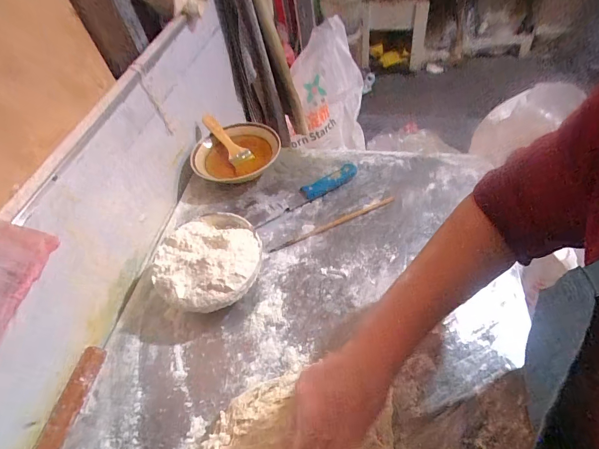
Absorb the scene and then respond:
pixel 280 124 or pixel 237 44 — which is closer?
pixel 237 44

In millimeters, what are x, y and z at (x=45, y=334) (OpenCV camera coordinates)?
(-309, 135, 470)

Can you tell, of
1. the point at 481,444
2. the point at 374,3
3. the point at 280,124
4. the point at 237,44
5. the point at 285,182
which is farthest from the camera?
the point at 374,3

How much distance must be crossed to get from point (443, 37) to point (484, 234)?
6.985ft

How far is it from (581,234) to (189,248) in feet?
1.551

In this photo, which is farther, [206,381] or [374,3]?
[374,3]

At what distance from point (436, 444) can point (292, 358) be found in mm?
204

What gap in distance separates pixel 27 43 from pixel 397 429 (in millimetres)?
613

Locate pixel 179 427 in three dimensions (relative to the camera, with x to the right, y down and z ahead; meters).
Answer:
(-0.147, 0.251, 0.459)

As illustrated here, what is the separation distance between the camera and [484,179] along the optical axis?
36.7 centimetres

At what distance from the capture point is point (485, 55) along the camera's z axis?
1.924m

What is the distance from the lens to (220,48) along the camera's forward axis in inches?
31.72

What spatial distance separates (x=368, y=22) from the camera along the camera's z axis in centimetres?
167.6

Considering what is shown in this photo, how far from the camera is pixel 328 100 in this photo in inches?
46.73

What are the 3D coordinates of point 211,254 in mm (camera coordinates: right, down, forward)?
(-118, 41, 499)

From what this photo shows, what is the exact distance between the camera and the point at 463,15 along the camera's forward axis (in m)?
1.931

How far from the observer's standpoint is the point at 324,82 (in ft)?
3.817

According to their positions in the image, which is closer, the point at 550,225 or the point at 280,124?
the point at 550,225

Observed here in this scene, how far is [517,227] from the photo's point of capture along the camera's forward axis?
1.148 feet

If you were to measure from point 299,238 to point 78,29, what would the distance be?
41.3 centimetres

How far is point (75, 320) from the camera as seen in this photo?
50.6 centimetres

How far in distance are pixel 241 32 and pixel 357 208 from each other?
0.505m

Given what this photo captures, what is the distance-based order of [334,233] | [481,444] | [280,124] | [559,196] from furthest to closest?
[280,124] → [334,233] → [481,444] → [559,196]
